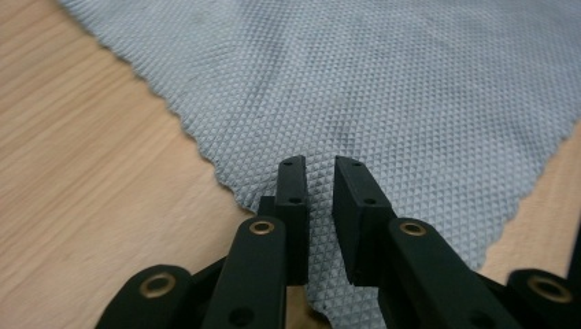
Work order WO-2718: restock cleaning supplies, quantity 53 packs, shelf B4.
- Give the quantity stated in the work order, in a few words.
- 53 packs
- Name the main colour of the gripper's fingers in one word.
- Black
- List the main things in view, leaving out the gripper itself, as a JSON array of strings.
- ["textured cloth", "wooden surface"]
- Roughly how much farther back than the point at <381, 257> is the point at <226, 147>? (in centimeters)
- 5.5 cm
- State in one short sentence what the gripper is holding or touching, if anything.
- The gripper's jaws are at the corner of a textured cloth, but it isn't clear whether they are gripping it.
- distance camera the point at <524, 118>
(in centimeters)
- 16.5 cm
- depth from camera for the point at <339, 285>
(in centimeters)
- 10.0 cm
- How far from the camera would you say the grey cloth at <384, 89> is? (in centimeters)
- 16.9 cm
